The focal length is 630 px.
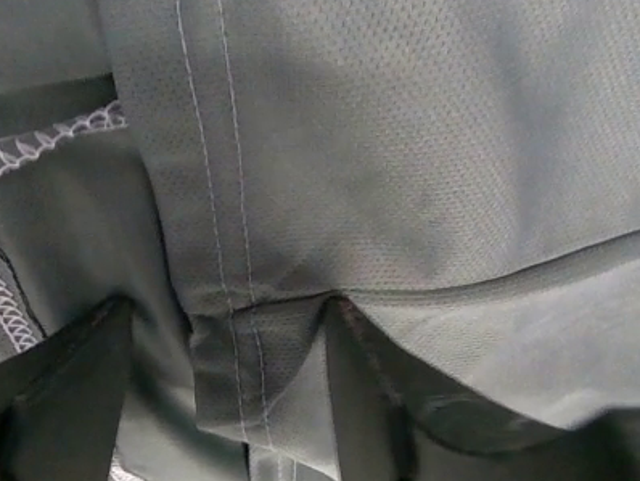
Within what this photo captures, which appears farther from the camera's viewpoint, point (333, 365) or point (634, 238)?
point (634, 238)

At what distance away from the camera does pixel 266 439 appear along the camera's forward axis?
0.538 ft

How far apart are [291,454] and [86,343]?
85 millimetres

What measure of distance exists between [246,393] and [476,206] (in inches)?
2.75

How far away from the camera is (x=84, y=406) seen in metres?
0.103

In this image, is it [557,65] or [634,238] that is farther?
[634,238]

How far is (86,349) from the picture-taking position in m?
0.105

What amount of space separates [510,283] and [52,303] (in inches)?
4.29

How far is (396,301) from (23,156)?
0.287 ft

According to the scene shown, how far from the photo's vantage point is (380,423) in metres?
0.083

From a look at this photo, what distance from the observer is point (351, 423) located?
0.343 ft

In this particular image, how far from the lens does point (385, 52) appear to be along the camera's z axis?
109 millimetres

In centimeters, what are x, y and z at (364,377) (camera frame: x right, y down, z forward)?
(0.6, 2.1, 9.7)

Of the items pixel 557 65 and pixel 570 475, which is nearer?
pixel 570 475

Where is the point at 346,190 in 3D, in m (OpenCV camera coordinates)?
(0.005, -0.010, 0.127)

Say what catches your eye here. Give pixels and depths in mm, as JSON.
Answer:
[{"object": "shirt", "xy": [422, 89], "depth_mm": 116}]

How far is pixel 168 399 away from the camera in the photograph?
0.165 metres

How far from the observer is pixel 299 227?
0.130m
